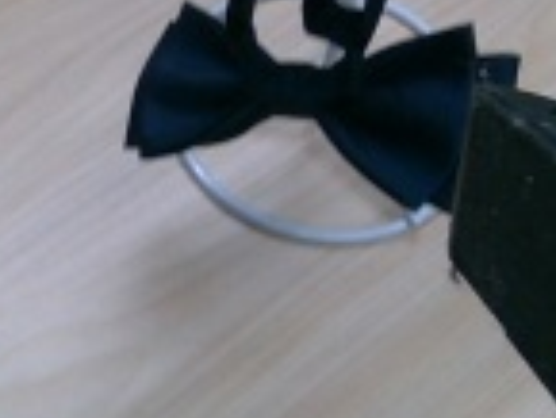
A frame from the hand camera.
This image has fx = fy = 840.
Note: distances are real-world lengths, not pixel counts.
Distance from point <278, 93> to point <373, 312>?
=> About 111 mm
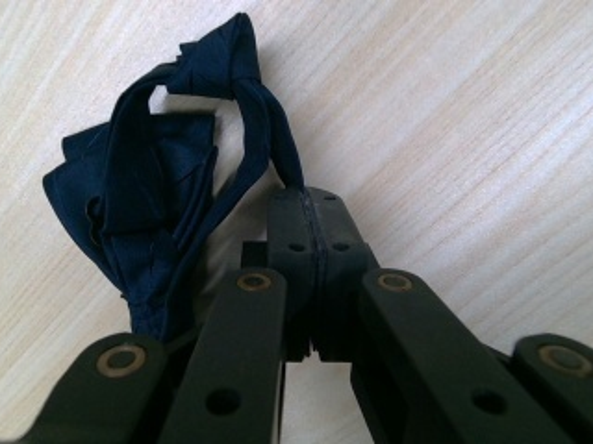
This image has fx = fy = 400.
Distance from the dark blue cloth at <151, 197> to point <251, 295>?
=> About 50 mm
